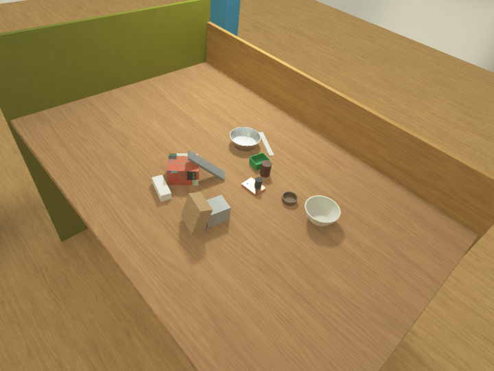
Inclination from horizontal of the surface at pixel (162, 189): 0 degrees
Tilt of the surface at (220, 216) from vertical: 1 degree
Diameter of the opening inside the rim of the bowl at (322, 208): 111 millimetres
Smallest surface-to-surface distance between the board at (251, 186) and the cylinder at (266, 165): 42 millimetres
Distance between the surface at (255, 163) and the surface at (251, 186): 107 millimetres
